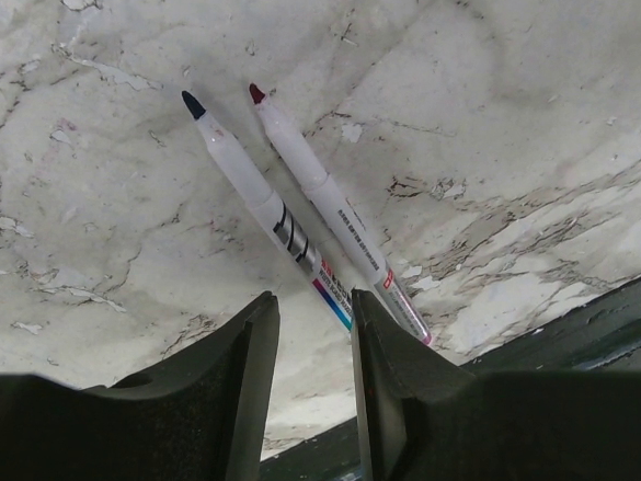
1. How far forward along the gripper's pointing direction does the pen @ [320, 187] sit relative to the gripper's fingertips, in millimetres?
approximately 13mm
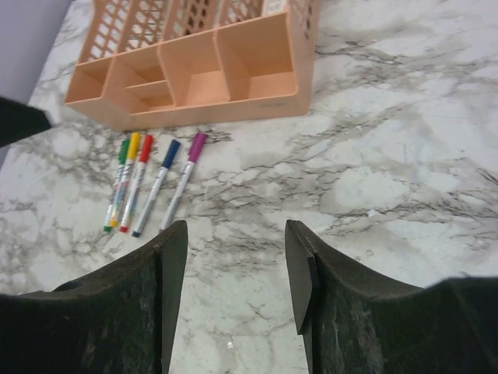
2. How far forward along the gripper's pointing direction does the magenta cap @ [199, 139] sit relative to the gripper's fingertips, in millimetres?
approximately 221mm
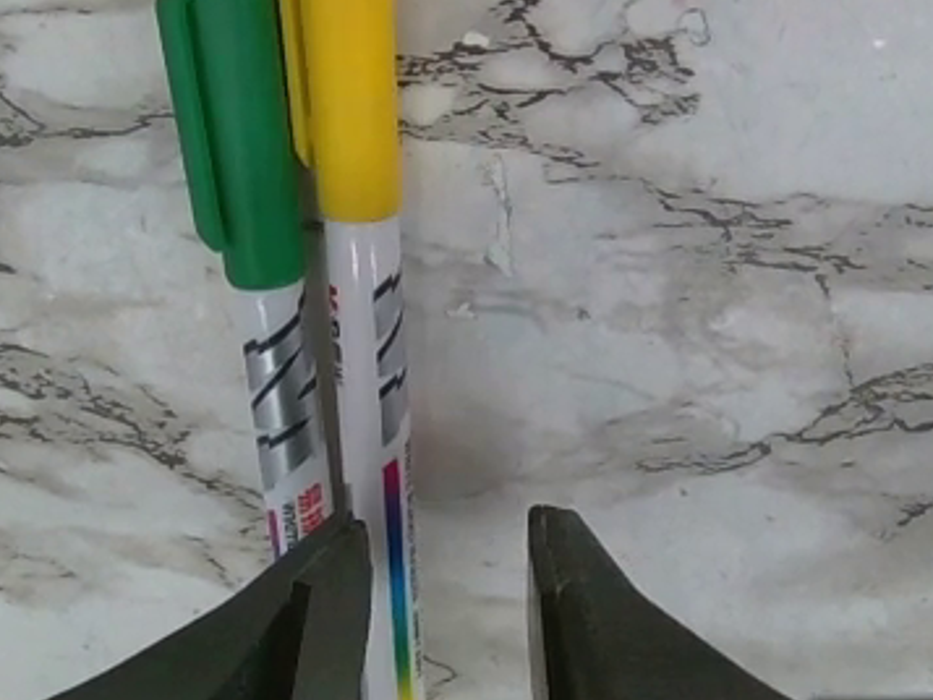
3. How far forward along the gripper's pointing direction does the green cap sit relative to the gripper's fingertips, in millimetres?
approximately 31mm
